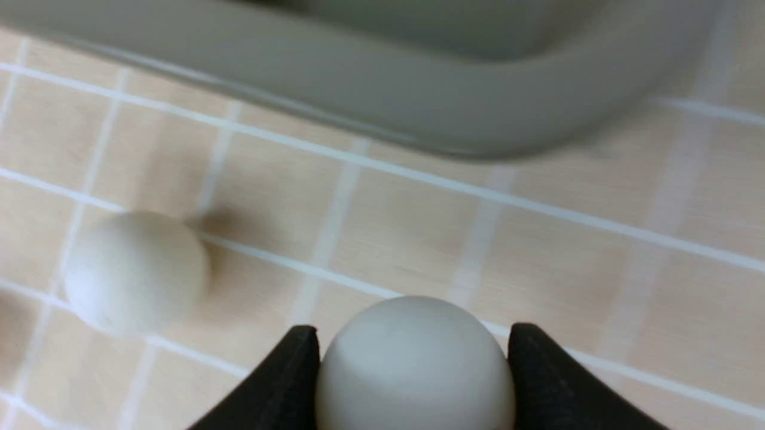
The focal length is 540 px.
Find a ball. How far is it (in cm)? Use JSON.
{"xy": [136, 276], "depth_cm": 15.1}
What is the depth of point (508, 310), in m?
0.165
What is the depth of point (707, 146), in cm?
15.6
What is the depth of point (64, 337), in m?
0.195
